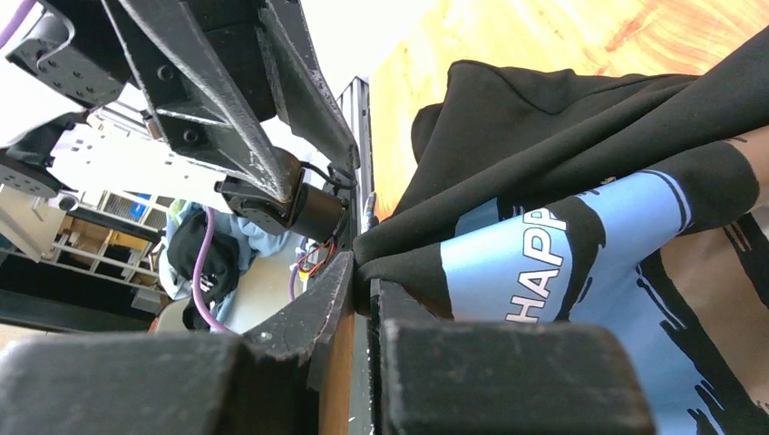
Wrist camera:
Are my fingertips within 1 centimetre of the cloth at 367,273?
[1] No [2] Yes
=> [1] No
